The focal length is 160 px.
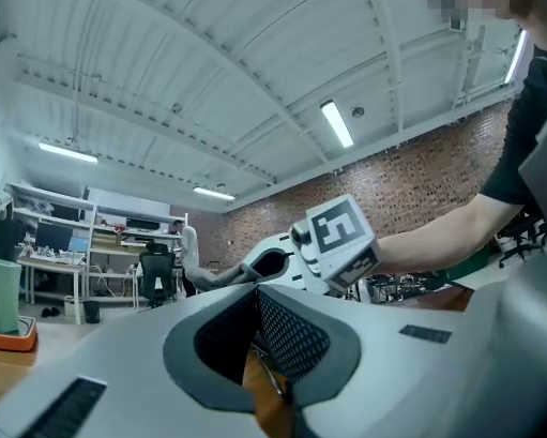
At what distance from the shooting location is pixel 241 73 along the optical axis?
4.527 feet

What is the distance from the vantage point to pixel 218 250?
534.3 cm

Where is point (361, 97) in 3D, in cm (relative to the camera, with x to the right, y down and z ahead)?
(144.9, -189.4, 202.5)

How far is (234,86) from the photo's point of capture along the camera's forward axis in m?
1.655

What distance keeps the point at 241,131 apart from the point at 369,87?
221.7 cm

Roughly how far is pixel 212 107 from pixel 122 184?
308.9 cm

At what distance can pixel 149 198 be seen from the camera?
353.2cm

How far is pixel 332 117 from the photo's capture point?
78.81 inches

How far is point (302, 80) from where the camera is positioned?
172.6 cm

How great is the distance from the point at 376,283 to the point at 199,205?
4.746 metres

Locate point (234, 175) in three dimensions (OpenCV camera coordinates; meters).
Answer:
(-0.978, -1.117, 3.925)

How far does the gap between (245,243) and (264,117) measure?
352.5 cm

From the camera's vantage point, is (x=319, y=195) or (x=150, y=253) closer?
(x=150, y=253)

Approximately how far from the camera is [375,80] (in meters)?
1.687

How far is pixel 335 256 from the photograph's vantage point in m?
0.148

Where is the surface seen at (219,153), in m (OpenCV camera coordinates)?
(-1.068, -1.309, 2.964)

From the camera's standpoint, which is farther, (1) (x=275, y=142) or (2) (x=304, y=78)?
(1) (x=275, y=142)

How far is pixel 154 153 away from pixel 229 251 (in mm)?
3559

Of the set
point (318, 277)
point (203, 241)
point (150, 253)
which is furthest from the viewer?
point (203, 241)

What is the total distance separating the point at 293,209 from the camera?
413.3 centimetres

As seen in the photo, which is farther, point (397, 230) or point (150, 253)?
point (397, 230)

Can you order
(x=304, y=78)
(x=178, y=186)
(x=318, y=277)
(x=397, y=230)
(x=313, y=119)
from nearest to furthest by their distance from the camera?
(x=318, y=277) → (x=304, y=78) → (x=313, y=119) → (x=397, y=230) → (x=178, y=186)

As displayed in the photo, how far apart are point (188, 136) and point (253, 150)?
128.0 centimetres
